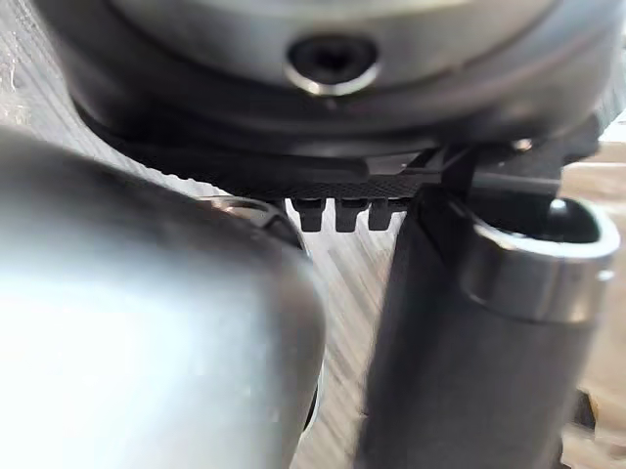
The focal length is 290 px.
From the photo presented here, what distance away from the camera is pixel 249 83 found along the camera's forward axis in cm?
4.0

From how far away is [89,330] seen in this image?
0.050m

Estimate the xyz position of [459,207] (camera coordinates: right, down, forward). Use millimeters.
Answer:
(20, -6, 43)

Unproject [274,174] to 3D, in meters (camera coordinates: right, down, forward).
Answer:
(-0.012, -0.017, 0.067)

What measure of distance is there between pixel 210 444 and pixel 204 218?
0.046 m

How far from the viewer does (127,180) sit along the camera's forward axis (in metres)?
0.068

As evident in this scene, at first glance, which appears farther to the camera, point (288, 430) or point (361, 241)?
point (361, 241)

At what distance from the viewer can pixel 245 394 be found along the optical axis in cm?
5.5

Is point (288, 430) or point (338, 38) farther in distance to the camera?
point (288, 430)

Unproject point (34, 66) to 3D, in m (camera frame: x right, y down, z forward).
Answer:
(-0.490, -0.309, 0.472)

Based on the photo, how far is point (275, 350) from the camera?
2.54 inches

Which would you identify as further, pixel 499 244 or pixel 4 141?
pixel 4 141

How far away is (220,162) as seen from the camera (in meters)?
0.062

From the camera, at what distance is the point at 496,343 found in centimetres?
4.0

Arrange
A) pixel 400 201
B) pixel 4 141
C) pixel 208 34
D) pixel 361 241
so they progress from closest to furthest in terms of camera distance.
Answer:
pixel 208 34 → pixel 4 141 → pixel 400 201 → pixel 361 241

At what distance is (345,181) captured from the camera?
0.231ft

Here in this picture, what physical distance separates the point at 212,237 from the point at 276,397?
0.037 meters

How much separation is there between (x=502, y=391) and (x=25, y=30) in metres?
0.773

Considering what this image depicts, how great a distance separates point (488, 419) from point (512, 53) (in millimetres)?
49

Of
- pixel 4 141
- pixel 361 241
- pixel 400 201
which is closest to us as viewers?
pixel 4 141

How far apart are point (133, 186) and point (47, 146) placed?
0.068 ft

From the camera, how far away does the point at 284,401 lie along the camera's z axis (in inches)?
2.46
